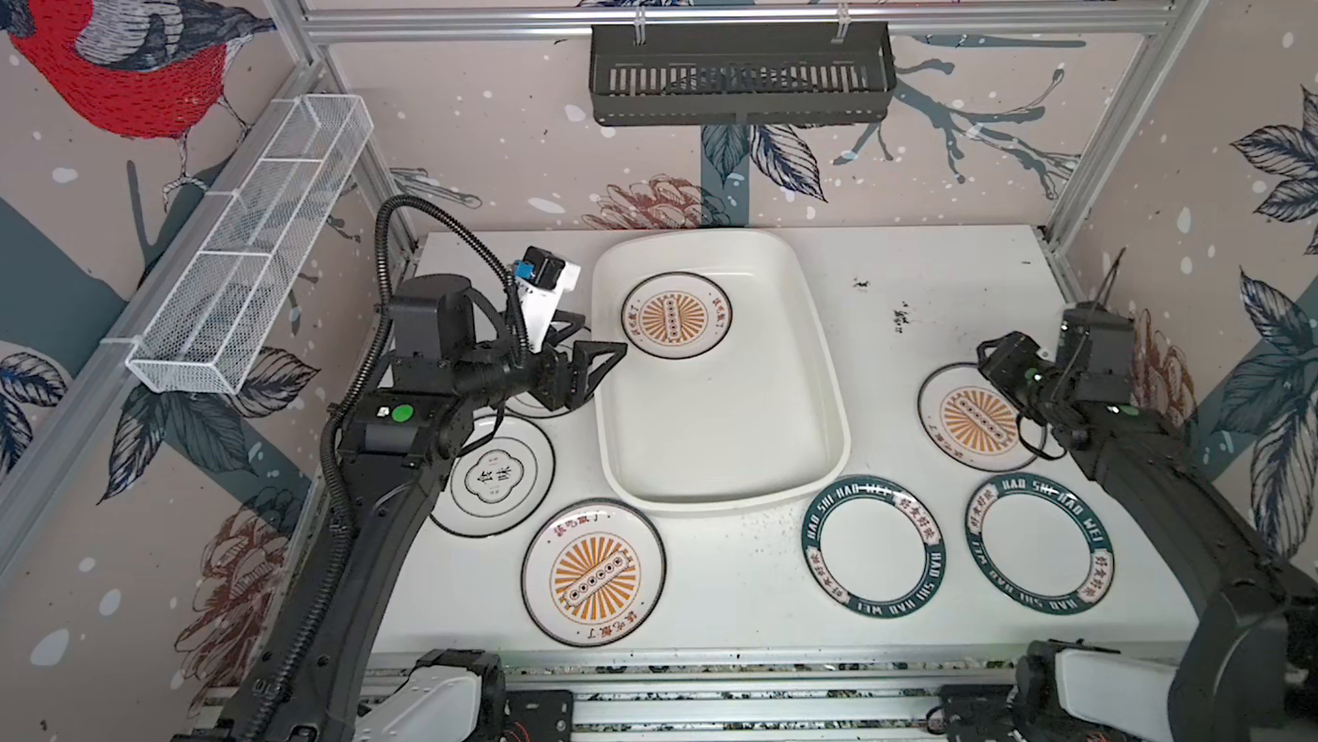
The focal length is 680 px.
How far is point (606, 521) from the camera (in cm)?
89.4
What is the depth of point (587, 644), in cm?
79.9
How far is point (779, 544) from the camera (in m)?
0.884
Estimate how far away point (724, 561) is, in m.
0.870
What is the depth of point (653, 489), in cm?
92.5
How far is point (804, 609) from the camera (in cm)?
83.1
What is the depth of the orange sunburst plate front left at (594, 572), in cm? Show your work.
Edges: (521, 572), (666, 572)
Real size ≈ 18.2 cm
Size in the image = 666 − 521 = 145 px
Depth = focal length × real size / size in the image = 680 × 18.2 / 145 = 85.4 cm
